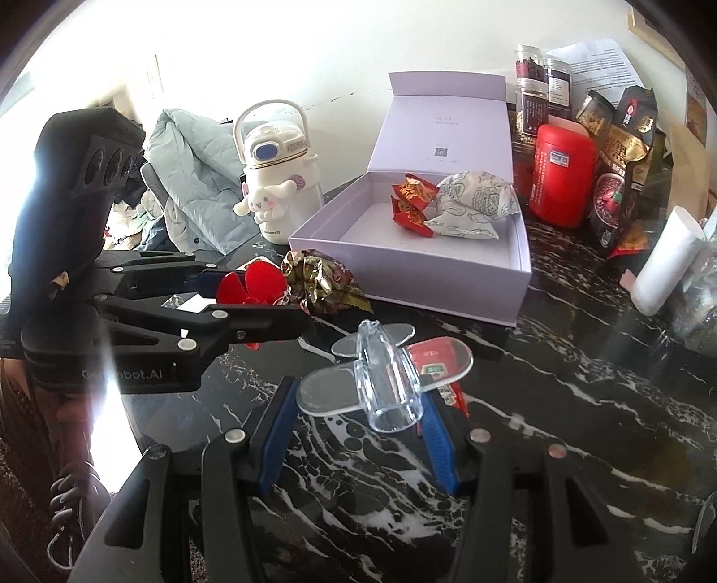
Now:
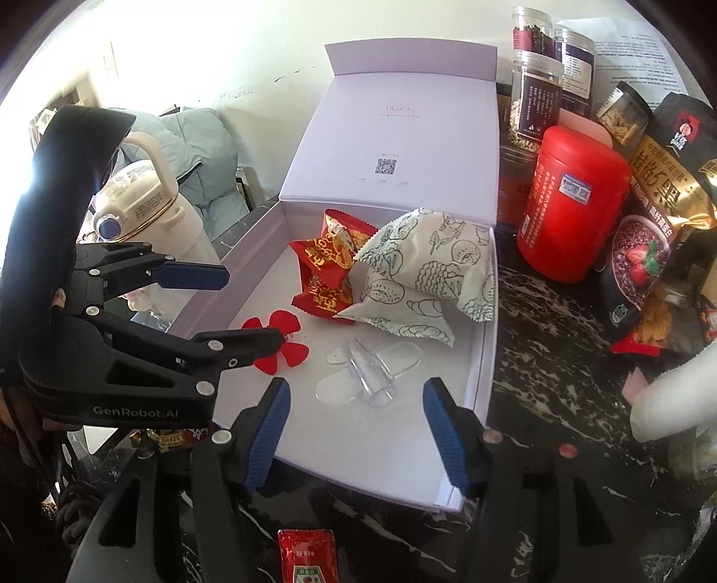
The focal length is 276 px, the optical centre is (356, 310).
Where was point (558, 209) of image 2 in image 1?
[550, 173]
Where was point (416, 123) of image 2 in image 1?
[457, 127]
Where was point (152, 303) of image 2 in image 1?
[287, 213]
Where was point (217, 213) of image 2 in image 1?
hidden
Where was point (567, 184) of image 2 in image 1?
[554, 156]
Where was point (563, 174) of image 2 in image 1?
[551, 150]
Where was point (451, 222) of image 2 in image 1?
[487, 174]
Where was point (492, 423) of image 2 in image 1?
[533, 284]
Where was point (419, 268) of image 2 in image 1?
[474, 190]
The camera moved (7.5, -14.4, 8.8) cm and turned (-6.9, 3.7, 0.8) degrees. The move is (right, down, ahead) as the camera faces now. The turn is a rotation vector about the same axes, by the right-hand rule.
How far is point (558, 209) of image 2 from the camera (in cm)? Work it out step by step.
Same point in image 1: (550, 173)
Lens distortion: too large to triangulate
Depth ≈ 19.3 cm
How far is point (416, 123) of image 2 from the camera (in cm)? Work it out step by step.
Same point in image 1: (457, 127)
Lens distortion: too large to triangulate
Depth ≈ 24.4 cm
